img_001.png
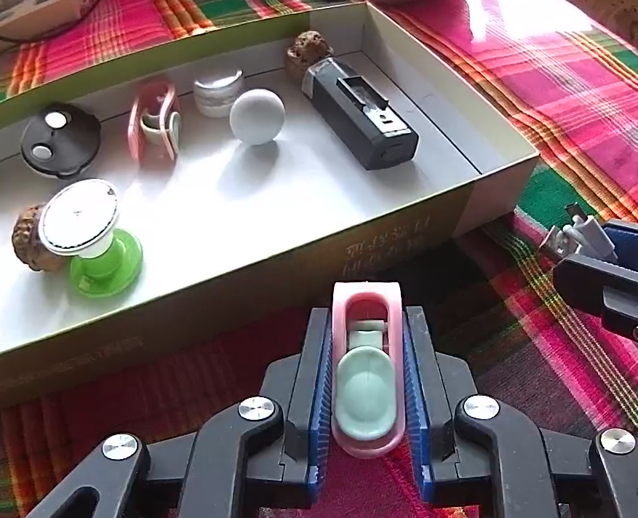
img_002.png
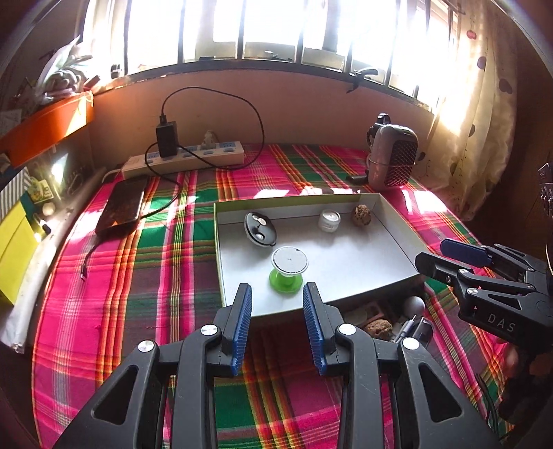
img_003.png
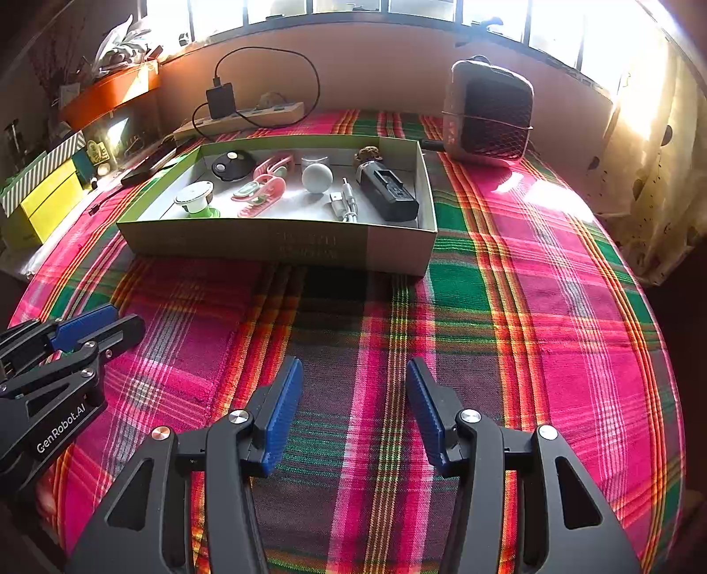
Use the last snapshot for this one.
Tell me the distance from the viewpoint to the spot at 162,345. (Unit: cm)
Around 13.2 cm.
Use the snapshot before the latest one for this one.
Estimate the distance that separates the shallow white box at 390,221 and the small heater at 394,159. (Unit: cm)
Looks like 13.1 cm.
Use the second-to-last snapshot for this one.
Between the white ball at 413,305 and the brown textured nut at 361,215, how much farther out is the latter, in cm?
9.4 cm behind.
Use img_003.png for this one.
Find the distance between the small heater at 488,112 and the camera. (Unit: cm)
About 22.3 cm.
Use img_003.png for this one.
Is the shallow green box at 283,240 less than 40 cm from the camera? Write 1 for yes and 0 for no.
1
